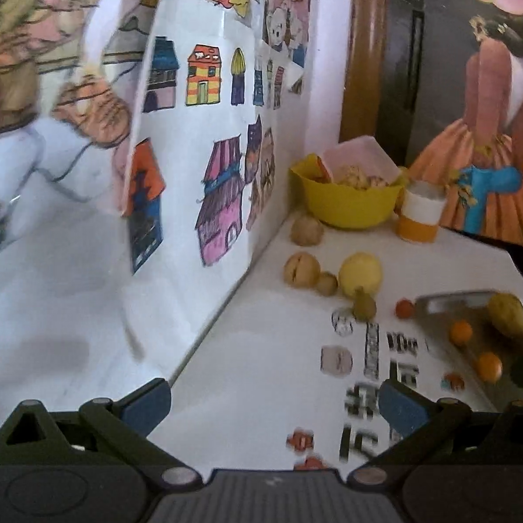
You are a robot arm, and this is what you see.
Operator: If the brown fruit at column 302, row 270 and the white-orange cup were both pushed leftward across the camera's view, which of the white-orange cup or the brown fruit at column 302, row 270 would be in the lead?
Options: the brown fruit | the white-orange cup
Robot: the brown fruit
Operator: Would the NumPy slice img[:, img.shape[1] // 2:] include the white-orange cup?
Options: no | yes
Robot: yes
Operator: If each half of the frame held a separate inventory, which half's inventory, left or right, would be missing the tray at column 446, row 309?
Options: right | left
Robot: left
